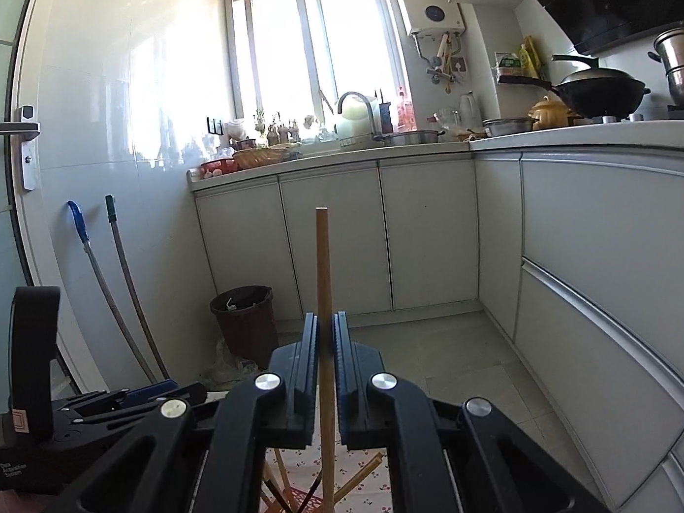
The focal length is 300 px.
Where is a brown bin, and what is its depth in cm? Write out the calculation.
Position in the image: (247, 327)
Endpoints: (221, 331), (275, 325)
Size in pixels = sqrt((275 - 221)**2 + (331 - 325)**2) = 54 px
Physical size ~ 21.0 cm
Depth = focal length * physical size / size in pixels = 300 * 21.0 / 54 = 116.7 cm
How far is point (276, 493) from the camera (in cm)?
27.3
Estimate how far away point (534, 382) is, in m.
0.759
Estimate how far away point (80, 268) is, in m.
0.590
